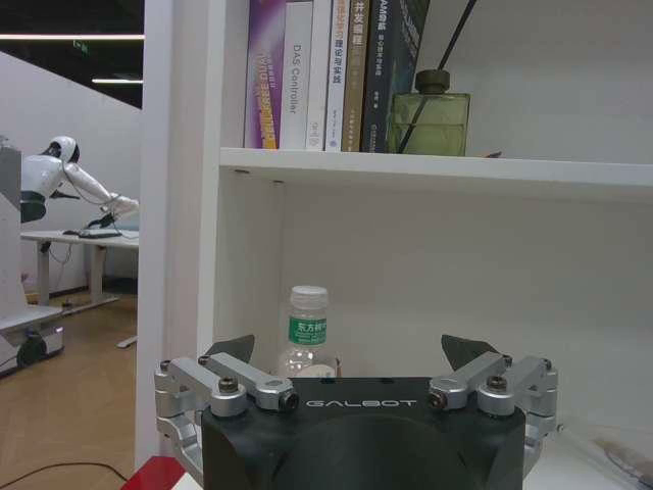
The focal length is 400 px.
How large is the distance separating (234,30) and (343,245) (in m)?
0.331

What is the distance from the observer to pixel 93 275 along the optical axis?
358.0 centimetres

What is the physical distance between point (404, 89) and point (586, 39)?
0.266m

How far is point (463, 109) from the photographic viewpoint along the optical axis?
463 mm

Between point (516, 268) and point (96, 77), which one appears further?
point (96, 77)

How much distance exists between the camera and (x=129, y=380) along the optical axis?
88.62 inches

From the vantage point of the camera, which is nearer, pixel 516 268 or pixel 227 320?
pixel 227 320

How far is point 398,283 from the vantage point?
0.619m

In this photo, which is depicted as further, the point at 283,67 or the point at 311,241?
the point at 311,241

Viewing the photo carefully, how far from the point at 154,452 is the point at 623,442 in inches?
29.23

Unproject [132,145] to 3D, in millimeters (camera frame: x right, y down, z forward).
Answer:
(-2213, -1179, 4525)

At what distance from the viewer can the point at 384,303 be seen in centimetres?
62.5

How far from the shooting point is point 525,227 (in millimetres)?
580

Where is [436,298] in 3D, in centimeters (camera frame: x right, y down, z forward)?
(16.5, 7.5, 61.1)

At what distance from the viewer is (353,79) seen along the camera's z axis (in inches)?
16.76

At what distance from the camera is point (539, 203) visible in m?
0.575

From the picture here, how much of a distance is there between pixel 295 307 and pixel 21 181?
2.632m
